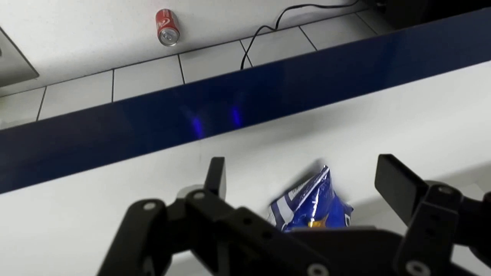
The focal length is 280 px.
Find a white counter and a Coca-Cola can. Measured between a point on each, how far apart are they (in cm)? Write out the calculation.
White counter: at (96, 30), depth ≈ 76.8 cm
Coca-Cola can: at (167, 29), depth ≈ 74.1 cm
Difference in the image plane ≈ 20.2 cm
Depth difference = 76.8 − 74.1 = 2.7 cm
Total distance = √(difference in the image plane² + depth difference²) = √(20.2² + 2.7²) = 20.4 cm
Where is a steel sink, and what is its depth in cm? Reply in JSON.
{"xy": [15, 63], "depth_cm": 78.3}
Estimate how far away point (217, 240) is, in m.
0.097
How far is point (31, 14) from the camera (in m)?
0.704
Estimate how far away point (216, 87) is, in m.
0.244
